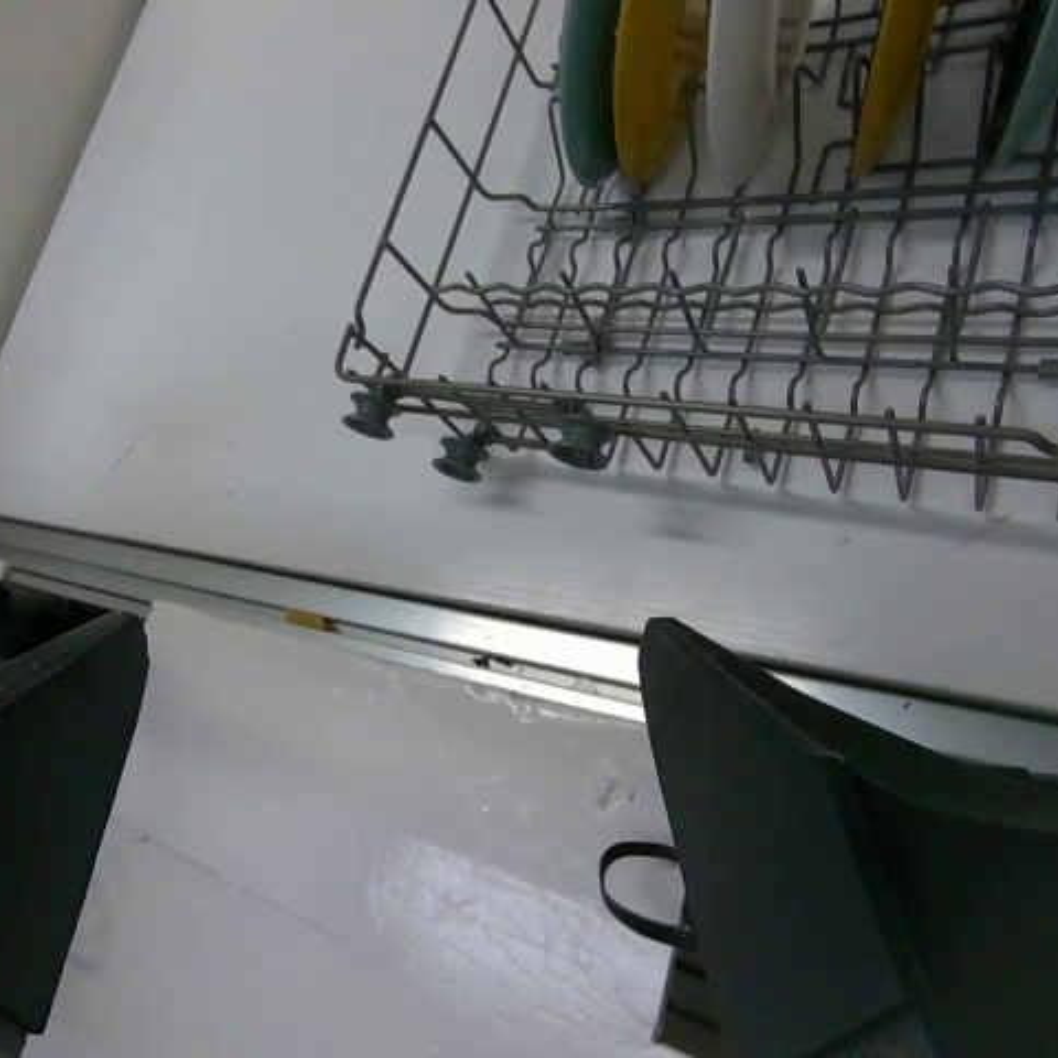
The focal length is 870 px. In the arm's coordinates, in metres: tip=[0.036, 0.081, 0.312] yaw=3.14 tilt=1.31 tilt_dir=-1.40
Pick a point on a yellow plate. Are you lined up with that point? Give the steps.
Yellow plate: at (660, 49)
Going straight down, the gripper lands at: (773, 786)
Offset right in the picture ≈ 0.017 m (as if seen from straight overhead; perspective puts the point's pixel left of the landing spot)
Offset up in the picture ≈ 0.342 m
Picture right, in the arm's axes = (cos(yaw), sin(yaw)) = (cos(3.14), sin(3.14)) = (-1.000, 0.002)
Picture up, in the arm's axes = (-sin(yaw), cos(yaw)) = (-0.002, -1.000)
Move = offset right × picture right + offset up × picture up = 0.017 × (-1.000, 0.002) + 0.342 × (-0.002, -1.000) = (-0.018, -0.342) m
New position = tip + move = (0.036, 0.081) + (-0.018, -0.342) = (0.018, -0.261) m
Length of the move = √((-0.018)² + (-0.342)²) = 0.342 m
Lined up (within 0.02 m)? 0.342 ≥ 0.02, so no
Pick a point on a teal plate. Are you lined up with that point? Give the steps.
Teal plate: at (1056, 34)
Going straight down, the gripper lands at: (773, 786)
Offset right in the picture ≈ 0.162 m
Offset up in the picture ≈ 0.260 m
Picture right, in the arm's axes = (cos(yaw), sin(yaw)) = (cos(3.14), sin(3.14)) = (-1.000, 0.002)
Picture up, in the arm's axes = (-sin(yaw), cos(yaw)) = (-0.002, -1.000)
Move = offset right × picture right + offset up × picture up = 0.162 × (-1.000, 0.002) + 0.260 × (-0.002, -1.000) = (-0.163, -0.260) m
New position = tip + move = (0.036, 0.081) + (-0.163, -0.260) = (-0.127, -0.179) m
Length of the move = √((-0.163)² + (-0.260)²) = 0.307 m
Lined up (within 0.02 m)? 0.307 ≥ 0.02, so no
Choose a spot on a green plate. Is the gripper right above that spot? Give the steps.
Green plate: at (591, 71)
Going straight down, the gripper lands at: (773, 786)
Offset right in the picture ≈ -0.016 m
Offset up in the picture ≈ 0.339 m
Picture right, in the arm's axes = (cos(yaw), sin(yaw)) = (cos(3.14), sin(3.14)) = (-1.000, 0.002)
Picture up, in the arm's axes = (-sin(yaw), cos(yaw)) = (-0.002, -1.000)
Move = offset right × picture right + offset up × picture up = -0.016 × (-1.000, 0.002) + 0.339 × (-0.002, -1.000) = (0.015, -0.339) m
New position = tip + move = (0.036, 0.081) + (0.015, -0.339) = (0.051, -0.258) m
Length of the move = √(0.015² + (-0.339)²) = 0.339 m
Lined up (within 0.02 m)? 0.339 ≥ 0.02, so no
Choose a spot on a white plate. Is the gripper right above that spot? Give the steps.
White plate: at (759, 34)
Going straight down, the gripper lands at: (773, 786)
Offset right in the picture ≈ 0.063 m
Offset up in the picture ≈ 0.311 m
Picture right, in the arm's axes = (cos(yaw), sin(yaw)) = (cos(3.14), sin(3.14)) = (-1.000, 0.002)
Picture up, in the arm's axes = (-sin(yaw), cos(yaw)) = (-0.002, -1.000)
Move = offset right × picture right + offset up × picture up = 0.063 × (-1.000, 0.002) + 0.311 × (-0.002, -1.000) = (-0.064, -0.311) m
New position = tip + move = (0.036, 0.081) + (-0.064, -0.311) = (-0.028, -0.230) m
Length of the move = √((-0.064)² + (-0.311)²) = 0.318 m
Lined up (within 0.02 m)? 0.318 ≥ 0.02, so no
